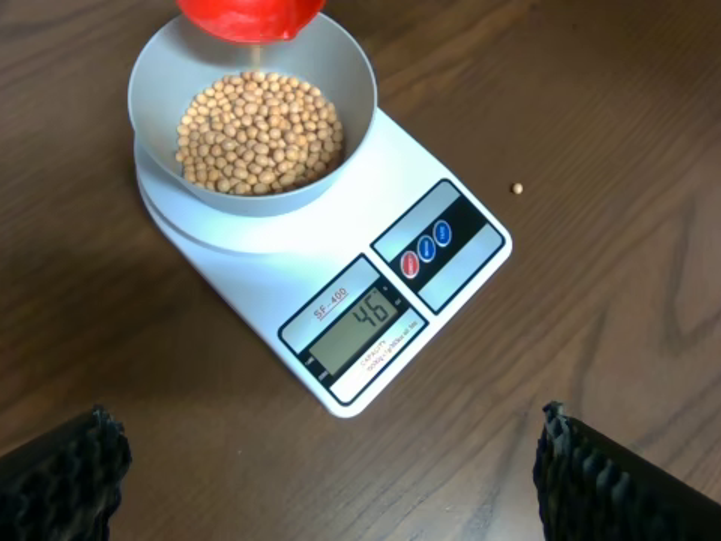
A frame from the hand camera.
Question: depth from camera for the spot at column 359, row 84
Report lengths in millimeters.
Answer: Around 258 mm.

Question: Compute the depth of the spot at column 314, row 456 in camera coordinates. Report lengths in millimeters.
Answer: 262 mm or so.

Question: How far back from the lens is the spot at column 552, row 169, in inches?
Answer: Close to 13.5 in.

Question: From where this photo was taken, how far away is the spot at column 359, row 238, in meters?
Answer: About 0.283 m.

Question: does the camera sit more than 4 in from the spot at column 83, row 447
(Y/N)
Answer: N.

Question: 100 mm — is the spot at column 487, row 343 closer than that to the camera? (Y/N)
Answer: N.

